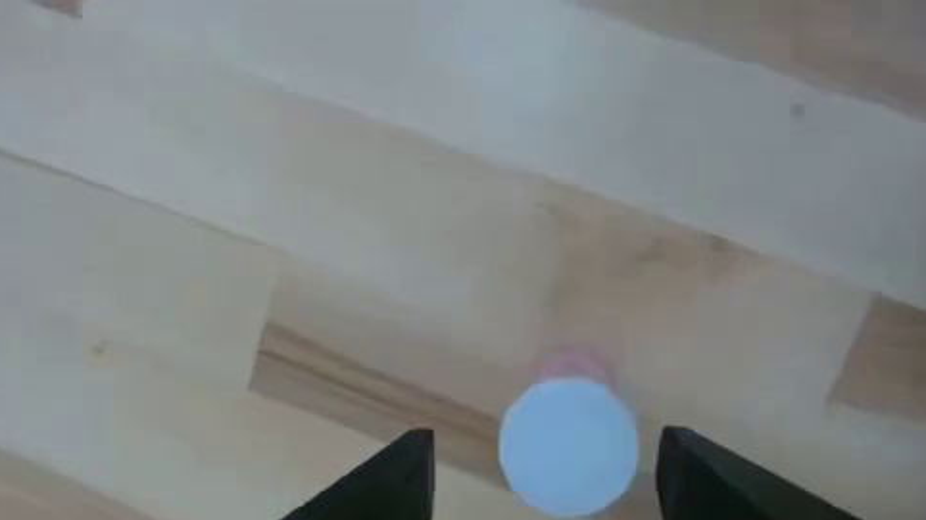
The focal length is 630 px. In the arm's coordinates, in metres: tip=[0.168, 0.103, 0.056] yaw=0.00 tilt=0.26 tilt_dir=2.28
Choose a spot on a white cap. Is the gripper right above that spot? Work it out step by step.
White cap: at (586, 449)
Where the gripper would land: (551, 449)
Gap right in the image ≈ 0.006 m
Gap up in the image ≈ 0.000 m
Image right, in the arm's axes = (cos(yaw), sin(yaw)) = (cos(0.00), sin(0.00)) = (1.000, 0.000)
Image up, in the arm's axes = (-sin(yaw), cos(yaw)) = (0.000, 1.000)
Move = gap right × image right + gap up × image up = 0.006 × (1.000, 0.000) + 0.000 × (0.000, 1.000) = (0.006, 0.000) m
New position = tip + move = (0.168, 0.103) + (0.006, 0.000) = (0.174, 0.103) m
Distance to move = √(0.006² + 0.000²) = 0.006 m
Lined up (within 0.02 m)? 0.006 < 0.02, so yes
